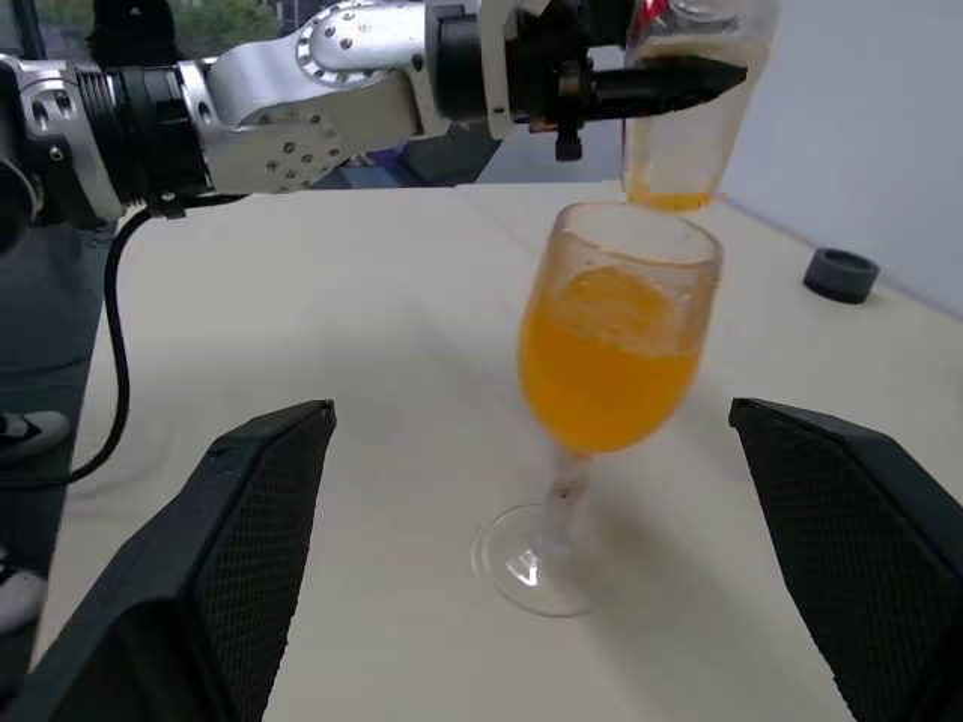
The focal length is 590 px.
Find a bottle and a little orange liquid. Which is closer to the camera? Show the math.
Bottle: pixel (724, 30), depth ~ 23.9 cm
Little orange liquid: pixel (604, 376), depth ~ 20.3 cm
Comparison: 20.3 < 23.9
Closer: little orange liquid
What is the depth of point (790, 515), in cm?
8.6
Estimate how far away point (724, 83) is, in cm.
25.2
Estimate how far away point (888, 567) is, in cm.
6.6
